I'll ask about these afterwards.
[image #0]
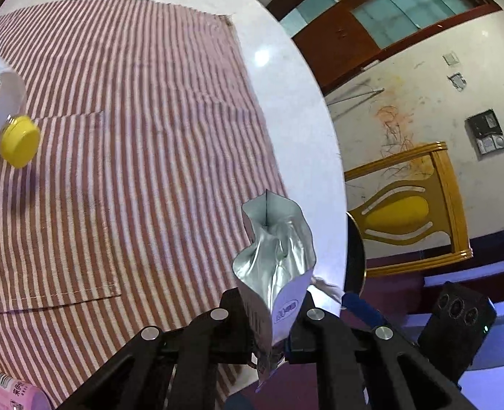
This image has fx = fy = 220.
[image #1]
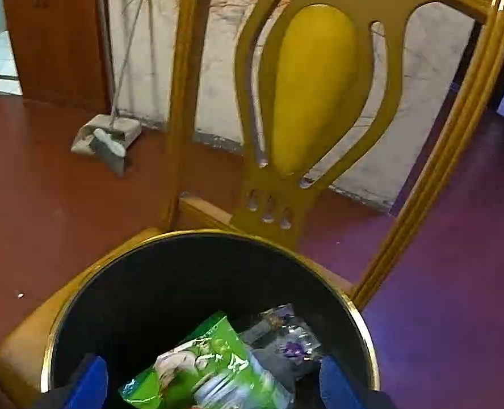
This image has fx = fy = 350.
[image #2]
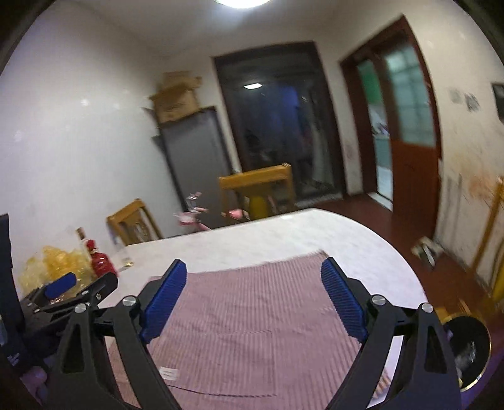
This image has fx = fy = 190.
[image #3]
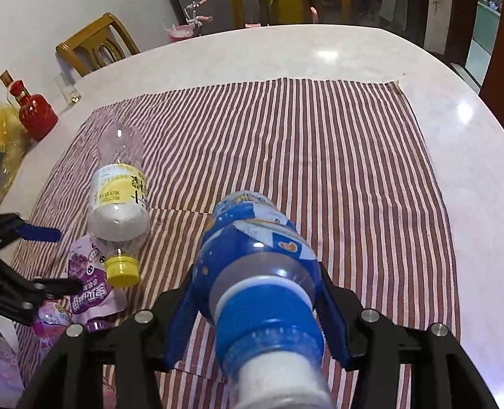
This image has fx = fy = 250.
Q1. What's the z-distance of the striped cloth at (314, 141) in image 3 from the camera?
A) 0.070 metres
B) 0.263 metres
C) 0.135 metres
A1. B)

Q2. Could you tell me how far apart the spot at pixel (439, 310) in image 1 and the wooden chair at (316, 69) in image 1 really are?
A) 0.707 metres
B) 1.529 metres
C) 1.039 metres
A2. C)

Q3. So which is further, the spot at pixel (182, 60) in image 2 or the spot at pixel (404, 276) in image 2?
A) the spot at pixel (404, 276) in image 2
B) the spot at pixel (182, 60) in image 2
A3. B)

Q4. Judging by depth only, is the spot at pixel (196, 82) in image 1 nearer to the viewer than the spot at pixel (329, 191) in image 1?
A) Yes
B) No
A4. A)

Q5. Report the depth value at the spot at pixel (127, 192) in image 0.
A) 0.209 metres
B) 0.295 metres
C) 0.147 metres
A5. C)

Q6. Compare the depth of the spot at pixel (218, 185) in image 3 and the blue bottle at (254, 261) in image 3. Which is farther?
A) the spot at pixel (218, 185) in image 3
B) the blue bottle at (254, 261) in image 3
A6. A)

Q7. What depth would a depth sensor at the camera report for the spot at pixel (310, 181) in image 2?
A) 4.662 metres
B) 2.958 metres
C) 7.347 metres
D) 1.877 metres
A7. B)

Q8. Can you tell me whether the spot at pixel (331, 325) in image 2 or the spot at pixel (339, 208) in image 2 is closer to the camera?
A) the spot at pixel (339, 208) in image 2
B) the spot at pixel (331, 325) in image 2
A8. B)

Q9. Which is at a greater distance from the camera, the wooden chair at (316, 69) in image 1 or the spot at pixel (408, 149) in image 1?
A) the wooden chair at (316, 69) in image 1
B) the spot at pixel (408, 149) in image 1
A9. B)

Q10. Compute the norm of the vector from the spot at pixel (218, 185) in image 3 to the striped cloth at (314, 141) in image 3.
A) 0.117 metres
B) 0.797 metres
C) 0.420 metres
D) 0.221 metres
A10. A)

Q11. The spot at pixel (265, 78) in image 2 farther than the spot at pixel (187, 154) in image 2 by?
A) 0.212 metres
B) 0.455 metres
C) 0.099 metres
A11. B)

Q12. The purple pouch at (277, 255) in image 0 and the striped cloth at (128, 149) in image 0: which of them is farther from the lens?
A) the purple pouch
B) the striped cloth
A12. B)

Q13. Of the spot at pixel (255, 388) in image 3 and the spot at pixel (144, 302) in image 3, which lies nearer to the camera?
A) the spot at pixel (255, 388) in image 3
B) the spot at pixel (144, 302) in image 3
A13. A)

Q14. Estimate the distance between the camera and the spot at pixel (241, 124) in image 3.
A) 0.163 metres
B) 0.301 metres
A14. B)

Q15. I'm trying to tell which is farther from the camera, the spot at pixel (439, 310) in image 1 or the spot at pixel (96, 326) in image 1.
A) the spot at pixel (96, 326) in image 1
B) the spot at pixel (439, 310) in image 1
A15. B)

